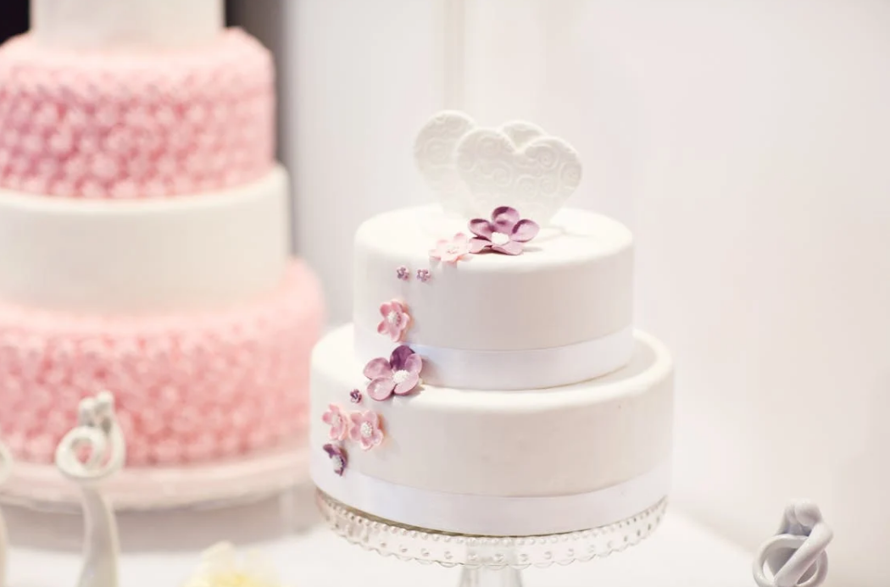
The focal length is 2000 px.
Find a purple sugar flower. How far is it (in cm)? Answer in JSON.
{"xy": [502, 232], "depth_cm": 116.2}
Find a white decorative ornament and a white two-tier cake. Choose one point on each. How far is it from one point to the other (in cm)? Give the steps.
White decorative ornament: pixel (497, 166), depth: about 118.2 cm
White two-tier cake: pixel (492, 354), depth: about 113.7 cm
Gap across the image: about 11.0 cm
Depth gap = 118.2 - 113.7 = 4.5 cm
Total distance = sqrt(gap across the image^2 + depth gap^2) = sqrt(11.0^2 + 4.5^2) = 11.9 cm
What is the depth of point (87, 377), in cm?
145.5
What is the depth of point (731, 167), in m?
1.35
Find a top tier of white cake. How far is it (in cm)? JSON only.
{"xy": [500, 300], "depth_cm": 113.0}
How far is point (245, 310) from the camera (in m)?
1.52
